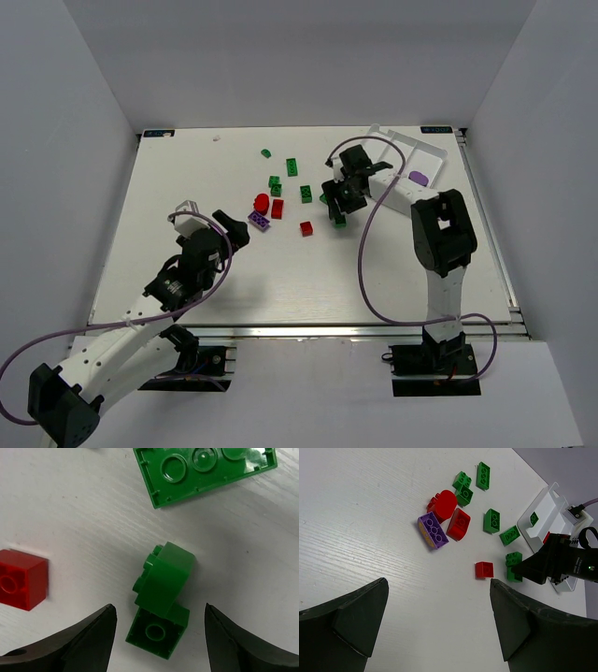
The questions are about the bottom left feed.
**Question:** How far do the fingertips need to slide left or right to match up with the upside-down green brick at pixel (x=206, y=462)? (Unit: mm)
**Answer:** 24 mm to the right or so.

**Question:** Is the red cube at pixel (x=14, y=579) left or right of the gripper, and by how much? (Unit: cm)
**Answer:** Best guess: 10 cm to the left.

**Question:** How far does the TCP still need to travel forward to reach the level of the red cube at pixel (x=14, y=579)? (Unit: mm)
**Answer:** The red cube at pixel (x=14, y=579) is 18 mm ahead.

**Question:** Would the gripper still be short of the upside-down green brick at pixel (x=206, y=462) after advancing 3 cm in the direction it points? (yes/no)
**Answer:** yes

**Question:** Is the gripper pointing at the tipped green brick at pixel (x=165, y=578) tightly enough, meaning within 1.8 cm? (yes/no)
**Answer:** no

